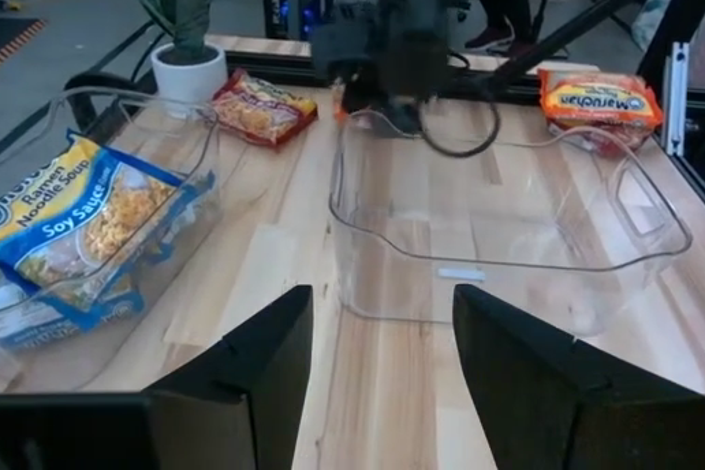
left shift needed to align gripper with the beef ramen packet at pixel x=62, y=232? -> yep
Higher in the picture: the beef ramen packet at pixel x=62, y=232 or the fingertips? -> the beef ramen packet at pixel x=62, y=232
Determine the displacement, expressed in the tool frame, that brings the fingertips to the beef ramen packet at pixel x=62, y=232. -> left 21.5 centimetres; down 5.6 centimetres; forward 20.3 centimetres
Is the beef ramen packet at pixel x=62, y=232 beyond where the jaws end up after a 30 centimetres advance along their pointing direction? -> nope
